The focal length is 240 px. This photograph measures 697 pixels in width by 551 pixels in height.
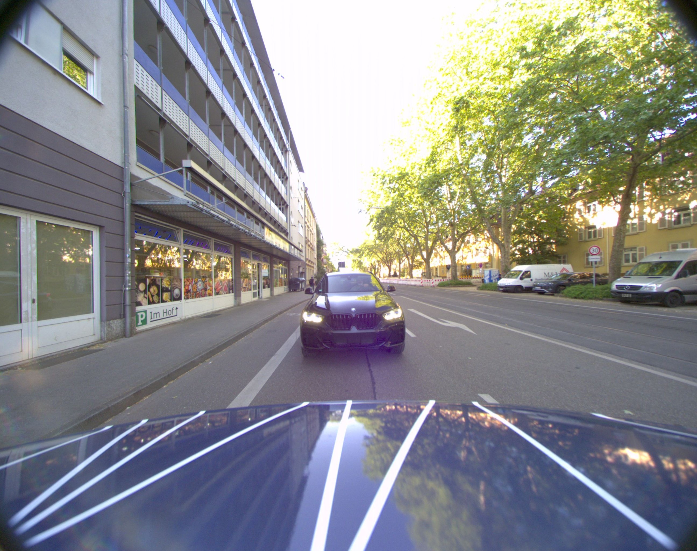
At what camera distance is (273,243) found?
46.2ft

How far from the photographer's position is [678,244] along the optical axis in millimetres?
20177

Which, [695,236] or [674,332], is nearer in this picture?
[674,332]

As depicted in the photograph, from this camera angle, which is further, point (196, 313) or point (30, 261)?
point (196, 313)

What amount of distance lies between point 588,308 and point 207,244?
17.1 m

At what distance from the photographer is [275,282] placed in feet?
63.7

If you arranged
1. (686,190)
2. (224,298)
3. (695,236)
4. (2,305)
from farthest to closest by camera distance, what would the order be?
(695,236)
(686,190)
(224,298)
(2,305)

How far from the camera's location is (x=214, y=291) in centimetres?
989

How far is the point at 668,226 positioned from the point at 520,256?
11747 millimetres

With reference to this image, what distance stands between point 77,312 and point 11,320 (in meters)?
1.05

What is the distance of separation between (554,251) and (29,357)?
40.1 meters

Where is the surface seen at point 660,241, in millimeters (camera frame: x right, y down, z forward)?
(27018, -3162, 21281)

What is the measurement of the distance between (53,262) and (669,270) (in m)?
22.2

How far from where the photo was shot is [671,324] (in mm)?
7481

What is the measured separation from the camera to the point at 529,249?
108 feet

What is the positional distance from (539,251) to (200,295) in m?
36.1

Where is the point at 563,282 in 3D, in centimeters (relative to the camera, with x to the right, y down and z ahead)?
(1501, 30, 1717)

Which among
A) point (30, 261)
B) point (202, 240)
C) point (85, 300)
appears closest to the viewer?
point (30, 261)

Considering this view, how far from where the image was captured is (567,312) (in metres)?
10.0

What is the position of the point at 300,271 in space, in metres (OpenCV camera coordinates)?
(-6.70, -0.93, 33.31)

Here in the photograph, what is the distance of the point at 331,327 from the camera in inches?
165

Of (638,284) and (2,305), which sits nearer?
(2,305)

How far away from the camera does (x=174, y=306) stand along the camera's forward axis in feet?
24.8
